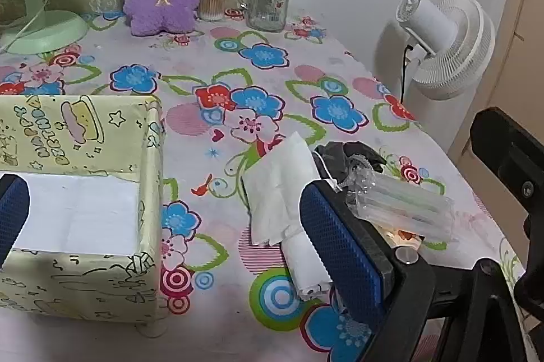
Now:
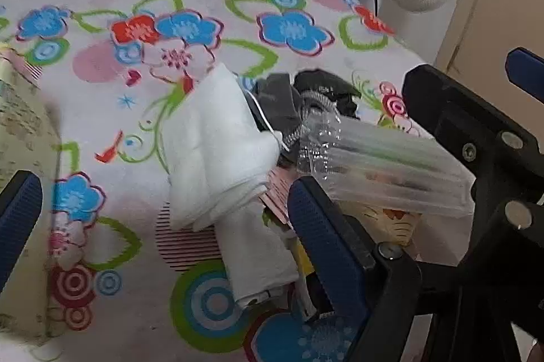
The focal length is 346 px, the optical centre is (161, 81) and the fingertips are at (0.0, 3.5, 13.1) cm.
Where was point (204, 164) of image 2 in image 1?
[284, 199]
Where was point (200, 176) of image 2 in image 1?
[281, 207]
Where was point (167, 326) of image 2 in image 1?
[247, 311]
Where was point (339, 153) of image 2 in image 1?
[373, 194]
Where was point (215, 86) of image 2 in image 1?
[293, 147]
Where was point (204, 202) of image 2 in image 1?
[284, 224]
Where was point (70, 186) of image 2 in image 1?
[172, 210]
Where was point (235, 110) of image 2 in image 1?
[307, 163]
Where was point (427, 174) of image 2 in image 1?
[429, 213]
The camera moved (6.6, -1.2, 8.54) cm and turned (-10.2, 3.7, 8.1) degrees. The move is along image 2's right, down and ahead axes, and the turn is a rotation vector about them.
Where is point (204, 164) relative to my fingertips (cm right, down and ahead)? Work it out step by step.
Match in image 1: (284, 199)
Lens distortion: too large to triangulate
Estimated depth ~ 18.2 cm
Right of the camera = (x - centre x) * depth / focal length = (204 - 161) * 18.2 / 346 = 2.3 cm
Down from the camera = (y - centre y) * depth / focal length = (164 - 81) * 18.2 / 346 = 4.4 cm
From the fingertips = (right, down, depth) - fingertips = (2.3, 4.4, 18.2) - (0.0, 3.5, 13.1) = (2.3, 0.9, 5.1) cm
If I closed now, would that point be between the fingertips? no
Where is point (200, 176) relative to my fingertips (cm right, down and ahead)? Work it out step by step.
Match in image 1: (281, 207)
Lens distortion: too large to triangulate
Estimated depth ~ 18.1 cm
Right of the camera = (x - centre x) * depth / focal length = (200 - 161) * 18.1 / 346 = 2.0 cm
Down from the camera = (y - centre y) * depth / focal length = (176 - 81) * 18.1 / 346 = 5.0 cm
From the fingertips = (right, down, depth) - fingertips = (2.0, 5.0, 18.1) - (0.0, 3.5, 13.1) = (2.0, 1.5, 5.0) cm
If I closed now, would that point be between the fingertips? no
